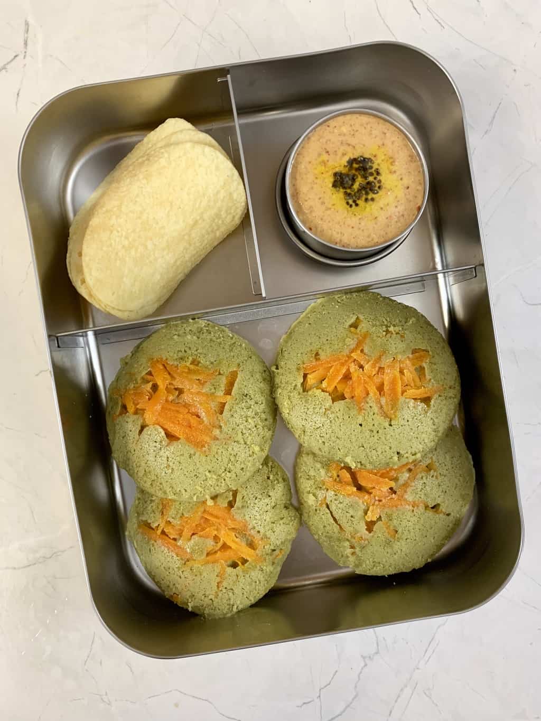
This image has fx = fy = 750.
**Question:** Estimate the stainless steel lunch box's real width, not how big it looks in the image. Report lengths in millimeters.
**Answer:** 168 mm.

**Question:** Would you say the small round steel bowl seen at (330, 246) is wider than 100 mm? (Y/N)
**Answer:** N.

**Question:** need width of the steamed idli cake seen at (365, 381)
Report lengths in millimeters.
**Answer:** 68 mm.

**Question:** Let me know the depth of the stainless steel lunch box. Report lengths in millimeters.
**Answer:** 294 mm.

